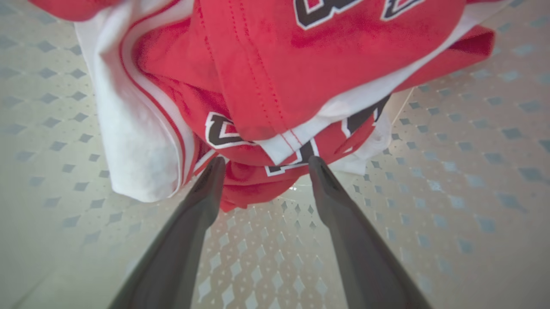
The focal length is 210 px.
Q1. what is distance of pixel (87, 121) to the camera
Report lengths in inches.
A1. Maybe 5.1 in.

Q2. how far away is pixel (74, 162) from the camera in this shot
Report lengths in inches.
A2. I'd estimate 4.6 in.

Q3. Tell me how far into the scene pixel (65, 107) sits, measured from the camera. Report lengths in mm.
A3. Looks like 118 mm.

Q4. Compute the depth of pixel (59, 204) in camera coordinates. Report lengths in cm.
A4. Somewhere near 10.2 cm.

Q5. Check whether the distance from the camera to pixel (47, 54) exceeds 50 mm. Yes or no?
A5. Yes.

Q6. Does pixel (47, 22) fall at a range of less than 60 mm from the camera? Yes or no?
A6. No.

